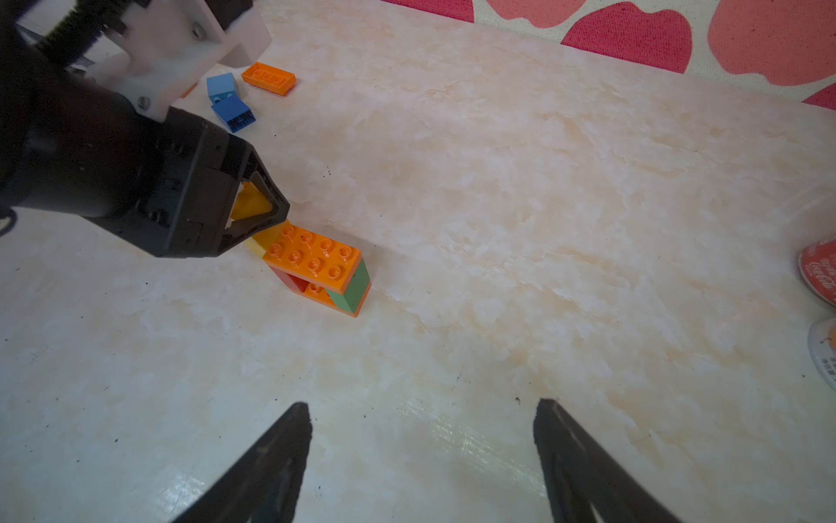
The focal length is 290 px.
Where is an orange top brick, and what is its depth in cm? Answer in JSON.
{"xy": [303, 253], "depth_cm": 21.2}
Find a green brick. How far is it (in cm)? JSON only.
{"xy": [346, 302], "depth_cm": 22.2}
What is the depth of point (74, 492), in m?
0.193
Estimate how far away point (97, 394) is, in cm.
22.1
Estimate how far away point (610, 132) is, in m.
0.364
